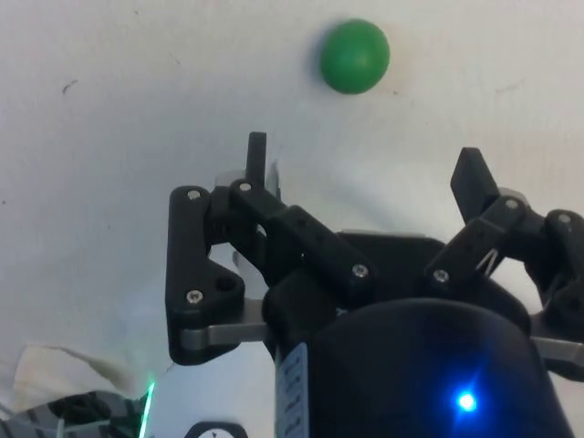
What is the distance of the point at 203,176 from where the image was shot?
430 millimetres

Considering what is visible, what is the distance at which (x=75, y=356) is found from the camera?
582 mm

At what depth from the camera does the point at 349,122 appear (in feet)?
1.298

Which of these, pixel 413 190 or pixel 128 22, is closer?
pixel 128 22

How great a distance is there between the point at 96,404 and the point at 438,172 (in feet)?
1.561

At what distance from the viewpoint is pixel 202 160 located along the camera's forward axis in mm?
420

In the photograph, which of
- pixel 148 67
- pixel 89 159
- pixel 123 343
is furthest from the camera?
pixel 123 343

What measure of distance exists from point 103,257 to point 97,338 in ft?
0.384

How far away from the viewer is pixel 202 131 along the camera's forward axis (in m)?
0.405

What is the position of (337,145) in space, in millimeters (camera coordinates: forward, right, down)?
(408, 32, -61)

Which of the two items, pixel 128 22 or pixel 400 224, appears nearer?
pixel 128 22

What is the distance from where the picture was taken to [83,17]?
1.165 ft

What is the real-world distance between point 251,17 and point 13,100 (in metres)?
0.181

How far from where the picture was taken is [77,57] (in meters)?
0.372

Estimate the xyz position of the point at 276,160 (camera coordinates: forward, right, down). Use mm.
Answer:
(417, -13, -52)

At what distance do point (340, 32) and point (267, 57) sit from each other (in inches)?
2.33

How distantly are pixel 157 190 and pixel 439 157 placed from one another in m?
0.219

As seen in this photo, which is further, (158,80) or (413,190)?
(413,190)

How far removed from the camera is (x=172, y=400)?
2.010 ft

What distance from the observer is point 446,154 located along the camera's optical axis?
0.409 metres

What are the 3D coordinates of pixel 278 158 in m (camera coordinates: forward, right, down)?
(0.416, -0.011, -0.053)

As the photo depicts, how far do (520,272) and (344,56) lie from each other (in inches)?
10.55

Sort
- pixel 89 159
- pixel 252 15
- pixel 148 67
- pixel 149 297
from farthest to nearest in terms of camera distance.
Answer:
pixel 149 297, pixel 89 159, pixel 148 67, pixel 252 15
